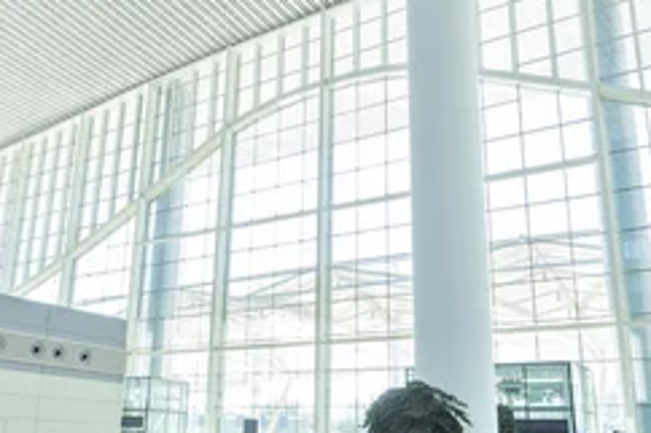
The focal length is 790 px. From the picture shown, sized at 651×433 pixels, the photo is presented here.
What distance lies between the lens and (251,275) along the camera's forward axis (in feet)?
87.6

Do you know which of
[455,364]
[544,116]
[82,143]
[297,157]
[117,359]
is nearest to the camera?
[455,364]

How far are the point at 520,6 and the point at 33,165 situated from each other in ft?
71.3

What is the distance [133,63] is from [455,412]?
21.3 meters

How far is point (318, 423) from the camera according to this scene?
24.2m

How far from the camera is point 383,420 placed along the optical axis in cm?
1066

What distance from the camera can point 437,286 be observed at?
1135 centimetres

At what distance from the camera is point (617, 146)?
2160 centimetres

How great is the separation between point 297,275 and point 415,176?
47.1 ft

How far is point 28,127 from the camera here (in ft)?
107

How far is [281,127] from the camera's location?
27.8 m

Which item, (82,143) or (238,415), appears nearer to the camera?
(238,415)

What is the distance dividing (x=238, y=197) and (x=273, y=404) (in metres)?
7.36

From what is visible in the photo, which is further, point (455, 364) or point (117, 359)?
point (117, 359)

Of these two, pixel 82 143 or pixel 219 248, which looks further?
pixel 82 143

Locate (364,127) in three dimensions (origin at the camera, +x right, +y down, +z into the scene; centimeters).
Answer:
(119, -292, 2601)

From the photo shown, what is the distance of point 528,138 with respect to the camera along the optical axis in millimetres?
23088

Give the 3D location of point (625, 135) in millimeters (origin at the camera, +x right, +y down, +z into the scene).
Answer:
(7827, -2136, 21573)

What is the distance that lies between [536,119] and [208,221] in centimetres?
1188

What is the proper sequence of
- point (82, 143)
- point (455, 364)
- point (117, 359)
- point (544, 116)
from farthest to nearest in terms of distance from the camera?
point (82, 143)
point (544, 116)
point (117, 359)
point (455, 364)

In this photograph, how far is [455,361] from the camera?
36.4 ft

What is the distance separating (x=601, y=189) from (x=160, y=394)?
15.1 m

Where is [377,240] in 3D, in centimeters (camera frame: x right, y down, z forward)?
(154, 75, 2464)
